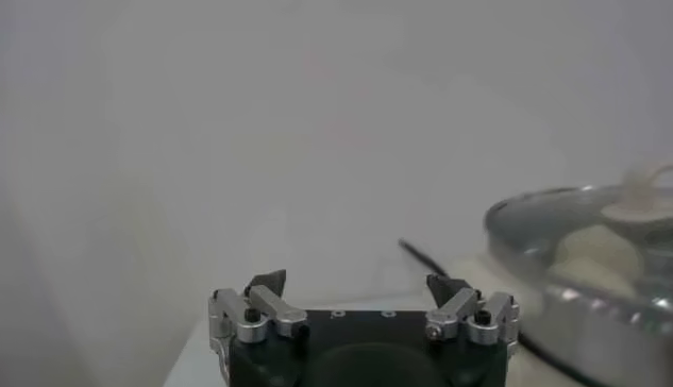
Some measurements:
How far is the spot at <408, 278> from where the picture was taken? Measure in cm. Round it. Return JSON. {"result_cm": 62}
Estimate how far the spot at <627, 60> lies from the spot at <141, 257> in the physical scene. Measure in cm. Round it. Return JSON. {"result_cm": 83}
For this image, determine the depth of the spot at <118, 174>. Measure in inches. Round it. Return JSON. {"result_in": 22}
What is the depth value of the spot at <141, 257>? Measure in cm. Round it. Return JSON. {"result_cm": 58}
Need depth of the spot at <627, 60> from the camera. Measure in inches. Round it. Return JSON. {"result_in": 21}
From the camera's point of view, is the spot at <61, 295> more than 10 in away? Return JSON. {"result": true}
